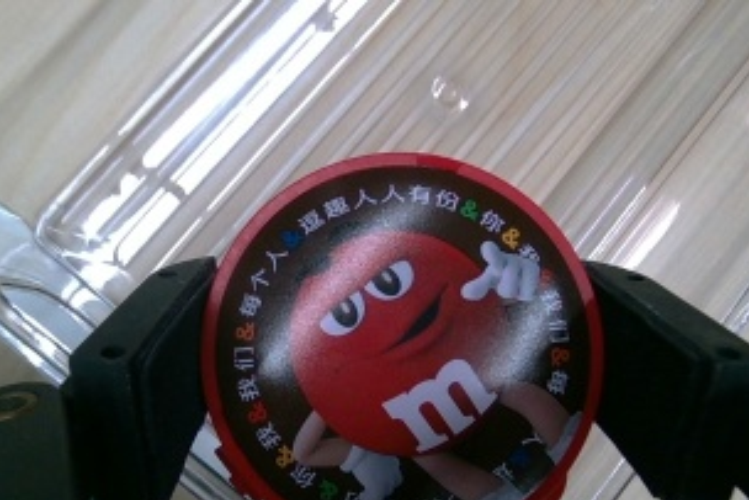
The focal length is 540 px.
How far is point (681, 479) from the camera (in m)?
0.08
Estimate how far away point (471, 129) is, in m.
0.19
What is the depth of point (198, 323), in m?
0.09
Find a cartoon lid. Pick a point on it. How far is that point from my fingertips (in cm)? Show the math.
Where the fingertips would meet: pixel (407, 305), depth ≈ 11.2 cm
Cartoon lid: pixel (405, 338), depth ≈ 8.6 cm
Ahead = object depth - fingertip depth = 8.6 - 11.2 = -2.6 cm
Right of the fingertips ≈ -0.3 cm
Down from the fingertips ≈ 0.5 cm
Total distance = sqrt(ahead^2 + right^2 + down^2) = sqrt((-2.6)^2 + (-0.3)^2 + 0.5^2) = 2.7 cm
